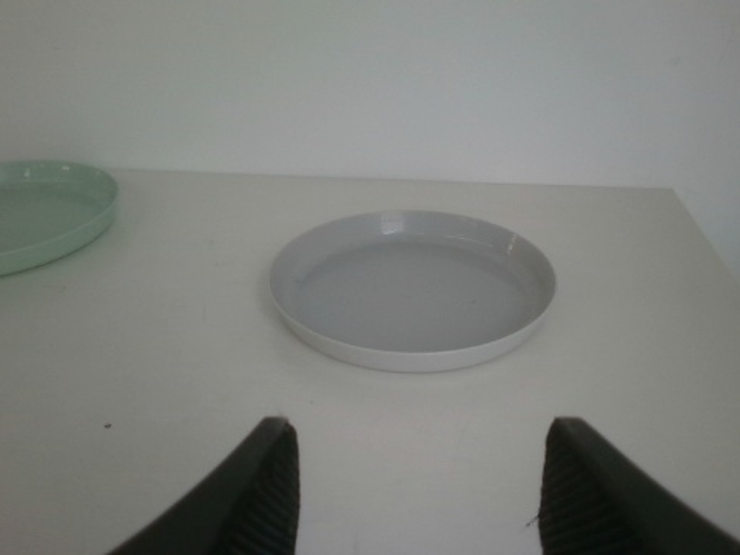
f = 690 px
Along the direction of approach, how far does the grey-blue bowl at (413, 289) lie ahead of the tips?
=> 34 cm
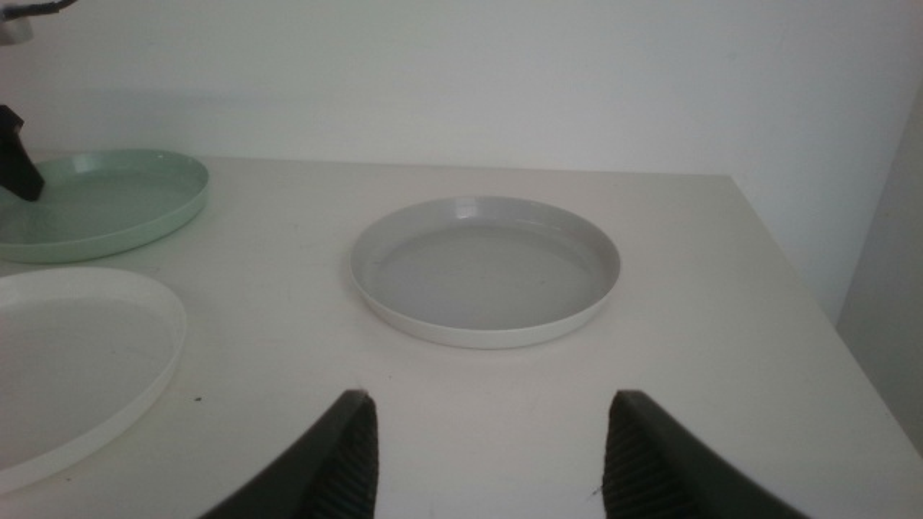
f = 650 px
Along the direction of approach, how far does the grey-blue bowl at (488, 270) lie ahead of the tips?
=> 34 cm
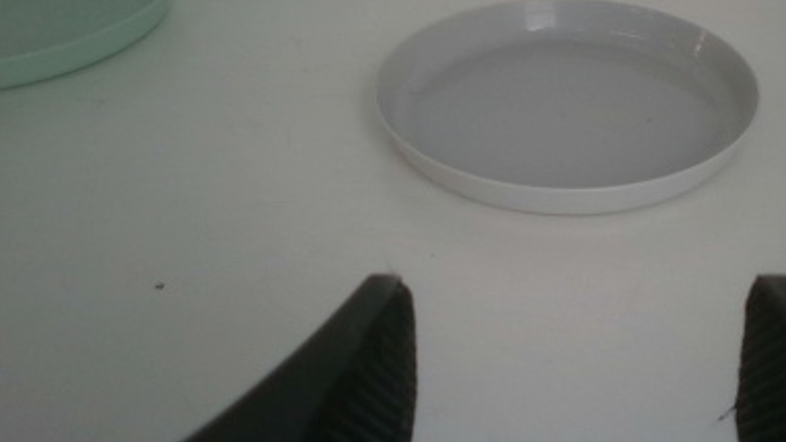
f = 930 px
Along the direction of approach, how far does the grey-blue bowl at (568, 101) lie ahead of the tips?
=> 34 cm
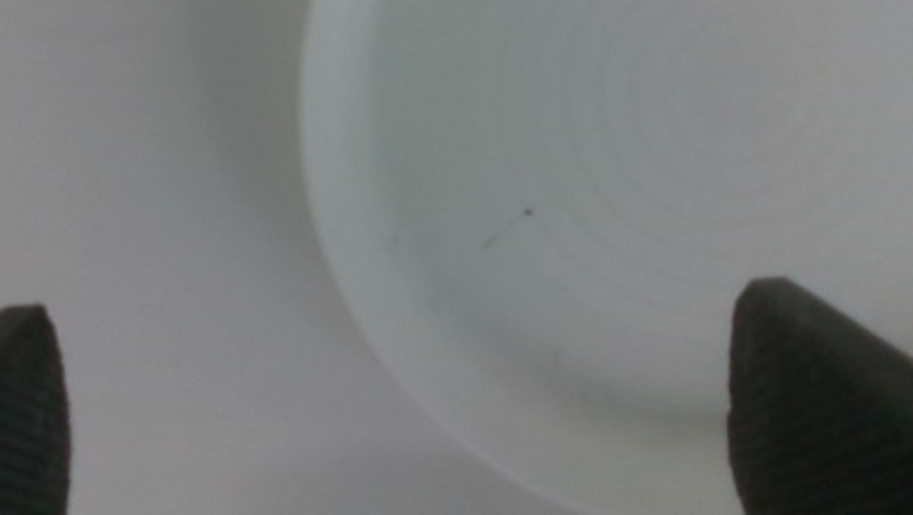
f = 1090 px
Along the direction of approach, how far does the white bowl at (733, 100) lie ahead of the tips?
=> 10 cm
